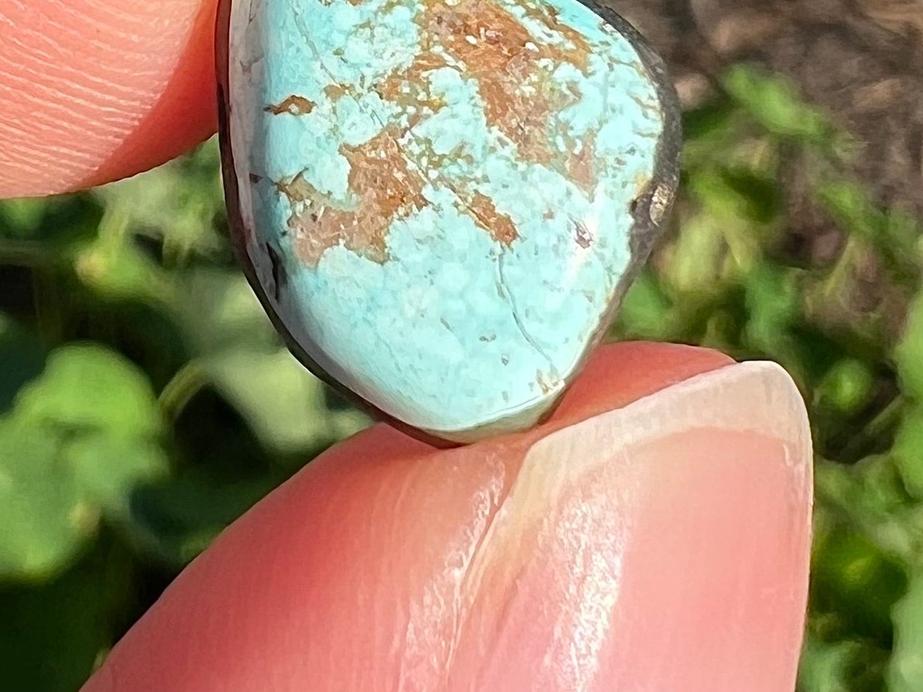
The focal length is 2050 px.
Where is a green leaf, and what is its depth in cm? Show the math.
Pixel: (91, 394)
Edge pixels: (24, 387), (156, 402)
Span in the image = √((156 - 24)² + (402 - 387)²) = 133 px
Real span ≈ 2.0 cm
Depth = focal length · real span / span in the image = 2050 · 2.0 / 133 = 30.8 cm
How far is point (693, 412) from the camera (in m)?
0.248
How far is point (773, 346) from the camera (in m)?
0.345
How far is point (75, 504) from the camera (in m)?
0.298
